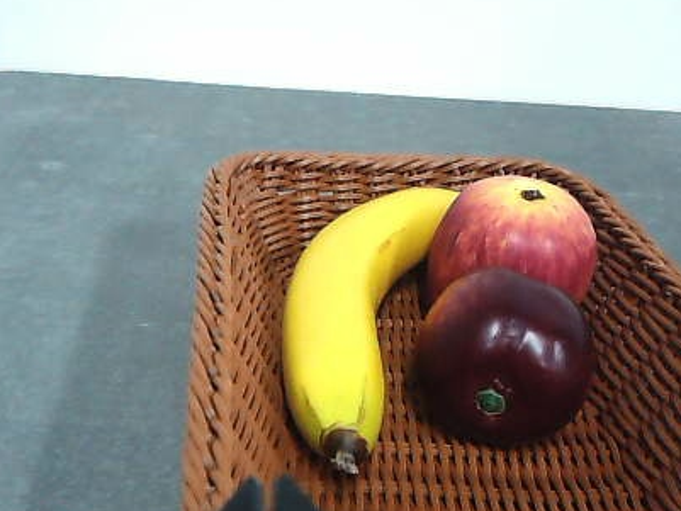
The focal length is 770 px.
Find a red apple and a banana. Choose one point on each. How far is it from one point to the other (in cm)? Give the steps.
Red apple: pixel (522, 224), depth ≈ 31.4 cm
Banana: pixel (348, 267), depth ≈ 32.0 cm
Gap in the image plane ≈ 7.2 cm
Depth gap = 32.0 − 31.4 = 0.6 cm
Total distance = √(gap in the image plane² + depth gap²) = √(7.2² + 0.6²) = 7.2 cm
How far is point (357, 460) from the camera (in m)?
0.247
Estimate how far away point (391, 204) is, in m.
0.362
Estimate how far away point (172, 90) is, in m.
0.670
